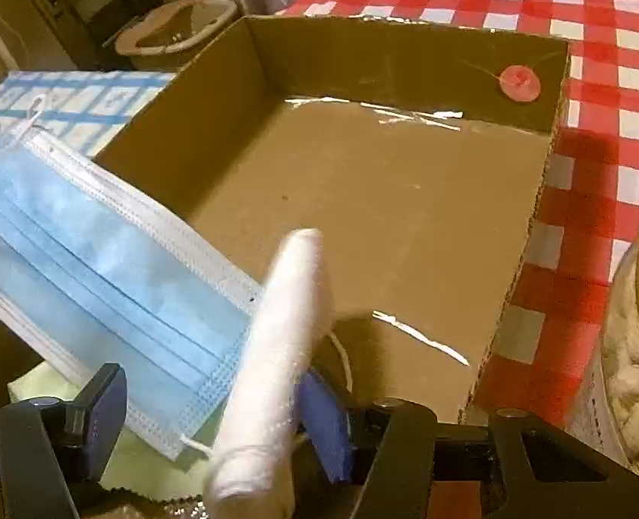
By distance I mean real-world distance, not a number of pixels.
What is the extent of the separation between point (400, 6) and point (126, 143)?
0.882 feet

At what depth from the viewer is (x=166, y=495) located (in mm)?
206

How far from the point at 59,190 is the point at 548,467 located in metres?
0.233

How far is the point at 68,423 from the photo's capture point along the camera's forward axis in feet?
0.287

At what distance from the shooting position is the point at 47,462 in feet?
0.223

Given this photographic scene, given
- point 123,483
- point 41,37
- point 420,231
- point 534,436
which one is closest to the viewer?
point 534,436

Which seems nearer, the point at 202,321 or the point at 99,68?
the point at 202,321

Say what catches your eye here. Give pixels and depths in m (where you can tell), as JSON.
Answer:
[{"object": "rolled white cloth", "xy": [276, 360]}, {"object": "mask", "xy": [92, 277], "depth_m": 0.233}]

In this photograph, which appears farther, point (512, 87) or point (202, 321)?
point (512, 87)

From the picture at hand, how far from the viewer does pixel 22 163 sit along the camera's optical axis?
243mm

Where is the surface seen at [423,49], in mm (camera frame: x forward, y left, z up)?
(300, -62, 116)

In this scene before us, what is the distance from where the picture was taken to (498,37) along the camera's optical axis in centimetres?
27.5

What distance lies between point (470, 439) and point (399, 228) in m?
0.194

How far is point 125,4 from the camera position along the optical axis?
73.90 inches

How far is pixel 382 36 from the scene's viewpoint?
0.304 m

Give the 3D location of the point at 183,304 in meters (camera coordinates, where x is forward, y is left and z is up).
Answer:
(0.236, 0.058, -0.020)

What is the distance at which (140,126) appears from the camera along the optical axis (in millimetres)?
281

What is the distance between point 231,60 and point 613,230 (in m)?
0.239
